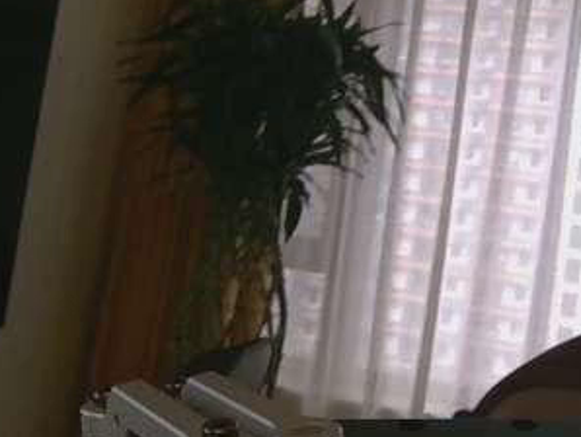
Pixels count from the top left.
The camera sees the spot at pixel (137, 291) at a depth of 279 centimeters.
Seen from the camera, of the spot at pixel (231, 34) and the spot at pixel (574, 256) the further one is the spot at pixel (574, 256).
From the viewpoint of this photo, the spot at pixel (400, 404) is 256 centimeters away.
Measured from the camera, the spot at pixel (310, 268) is 278 centimeters away.
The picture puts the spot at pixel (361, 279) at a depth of 270 centimeters.
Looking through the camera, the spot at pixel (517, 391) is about 190 centimeters away.
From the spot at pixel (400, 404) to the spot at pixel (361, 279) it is 44 centimeters.
